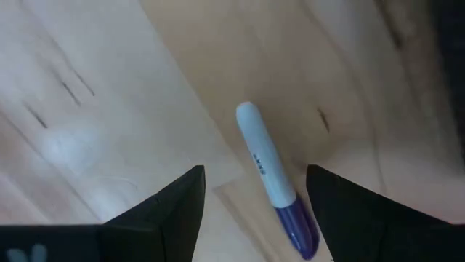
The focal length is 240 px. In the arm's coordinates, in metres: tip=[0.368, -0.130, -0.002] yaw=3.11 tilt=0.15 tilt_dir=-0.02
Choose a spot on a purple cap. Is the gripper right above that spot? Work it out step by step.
Purple cap: pixel (297, 227)
Spot straight below the gripper: (255, 172)
Offset right in the picture ≈ 0.021 m
Offset up in the picture ≈ -0.027 m
Picture right, in the arm's axes = (cos(yaw), sin(yaw)) = (cos(3.11), sin(3.11)) = (-1.000, 0.032)
Picture up, in the arm's axes = (-sin(yaw), cos(yaw)) = (-0.032, -1.000)
Move = offset right * picture right + offset up * picture up = 0.021 * (-1.000, 0.032) + (-0.027) * (-0.032, -1.000) = (-0.020, 0.028) m
Goal = tip + move = (0.368, -0.130) + (-0.020, 0.028) = (0.348, -0.102) m
Length of the move = sqrt((-0.020)^2 + 0.028^2) = 0.034 m
Lined up (within 0.02 m)? 0.034 >= 0.02, so no
